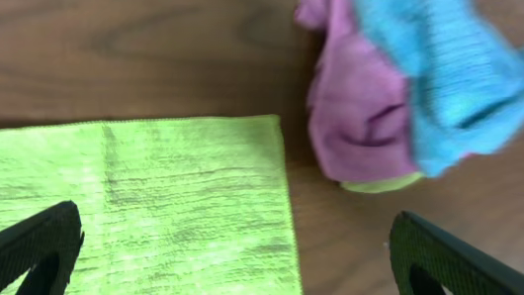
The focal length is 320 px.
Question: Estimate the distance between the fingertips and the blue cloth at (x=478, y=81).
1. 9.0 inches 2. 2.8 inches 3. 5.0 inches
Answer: 1

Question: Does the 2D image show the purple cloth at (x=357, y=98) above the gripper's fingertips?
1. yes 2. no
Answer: 1

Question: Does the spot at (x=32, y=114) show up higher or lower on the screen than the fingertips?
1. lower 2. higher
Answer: 2

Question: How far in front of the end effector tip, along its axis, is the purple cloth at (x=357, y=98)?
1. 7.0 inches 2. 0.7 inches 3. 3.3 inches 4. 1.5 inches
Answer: 1

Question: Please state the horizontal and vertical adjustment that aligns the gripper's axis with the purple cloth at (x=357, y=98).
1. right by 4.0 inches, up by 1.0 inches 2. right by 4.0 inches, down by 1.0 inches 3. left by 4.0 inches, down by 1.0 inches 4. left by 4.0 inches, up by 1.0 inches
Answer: 2

